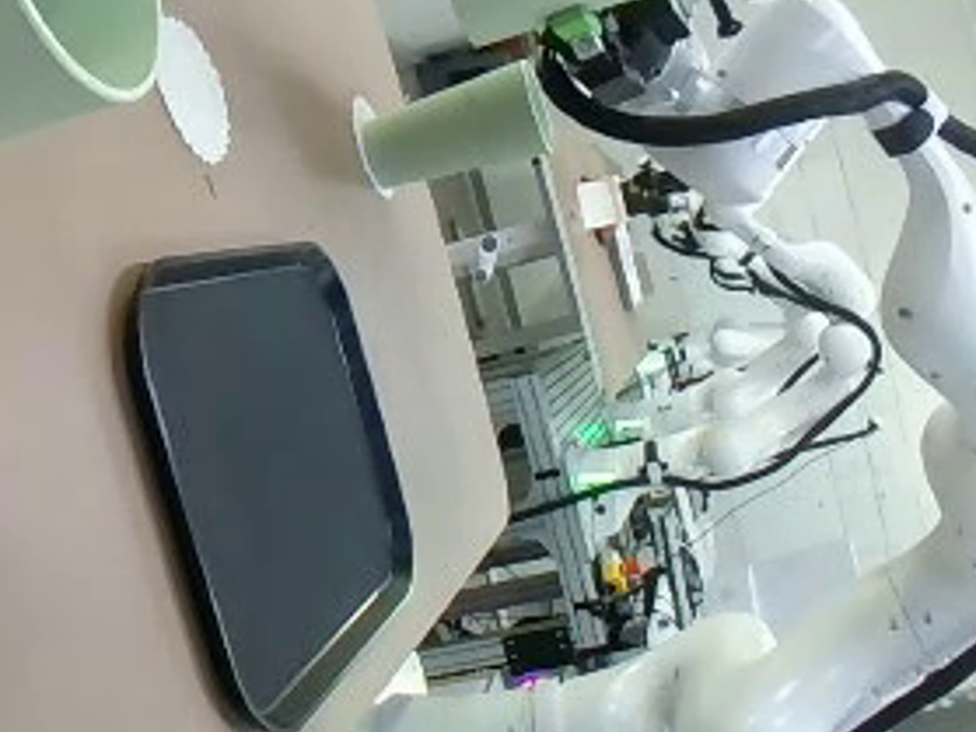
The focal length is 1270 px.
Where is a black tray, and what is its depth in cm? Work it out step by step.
Position in the image: (253, 380)
Opposite edges: (215, 256), (335, 677)
Size in pixels = √((335 − 215)² + (677 − 256)²) = 438 px
Actual size ≈ 26.0 cm
Distance = focal length × actual size ÷ size in pixels = 1270 × 26.0 ÷ 438 = 75.4 cm
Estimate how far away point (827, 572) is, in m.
2.631
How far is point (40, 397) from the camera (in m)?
0.541
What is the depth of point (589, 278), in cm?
251.2
